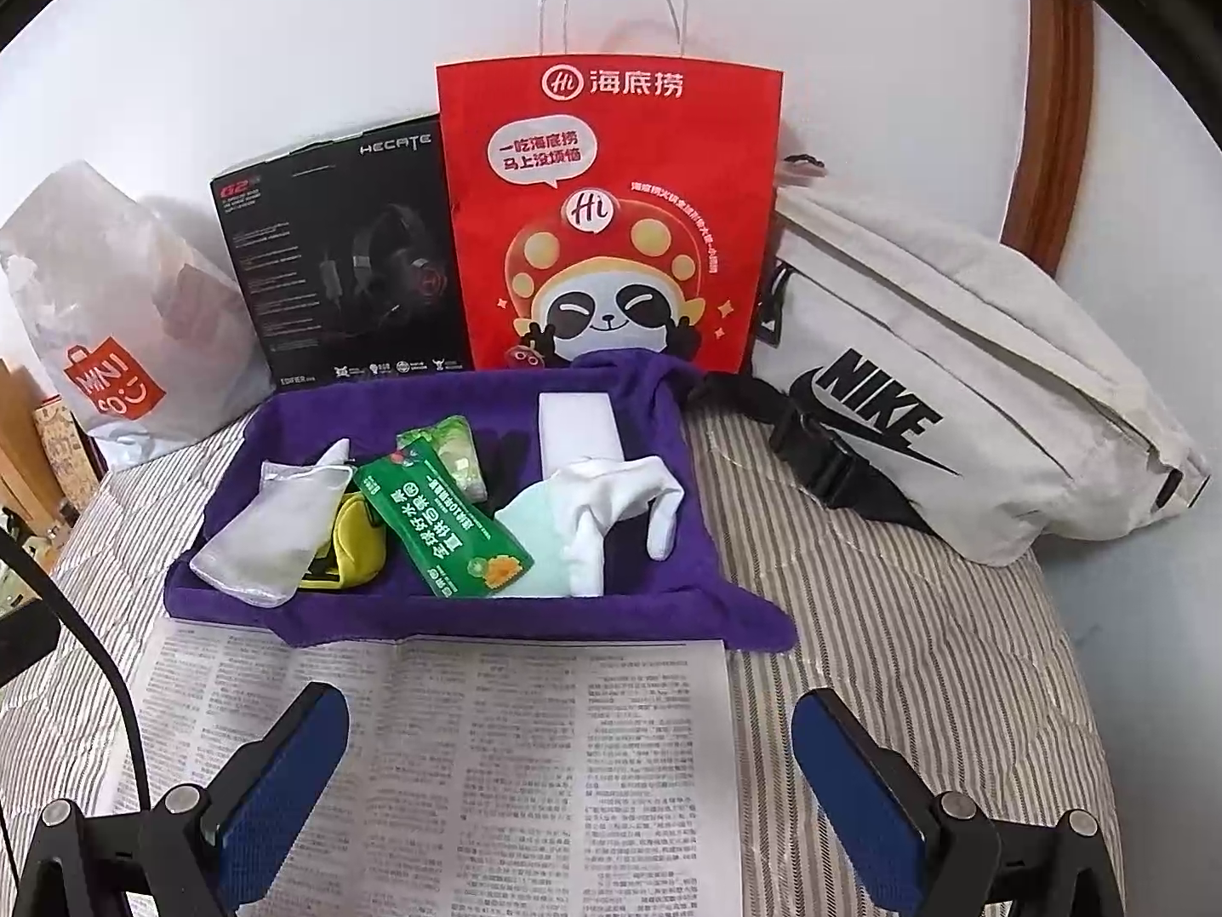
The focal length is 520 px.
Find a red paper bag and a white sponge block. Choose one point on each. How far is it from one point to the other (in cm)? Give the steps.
Red paper bag: at (611, 223), depth ≈ 32.1 cm
White sponge block: at (576, 425), depth ≈ 34.5 cm
Gap in the image plane ≈ 14.8 cm
Depth gap = 34.5 - 32.1 = 2.4 cm
Total distance = √(gap in the image plane² + depth gap²) = √(14.8² + 2.4²) = 15.0 cm
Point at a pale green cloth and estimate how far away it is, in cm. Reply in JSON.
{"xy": [538, 538], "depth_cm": 29.4}
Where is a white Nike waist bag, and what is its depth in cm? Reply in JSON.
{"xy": [944, 385], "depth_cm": 26.1}
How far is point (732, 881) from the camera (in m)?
0.193
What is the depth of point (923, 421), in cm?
27.9
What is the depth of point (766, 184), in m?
0.282
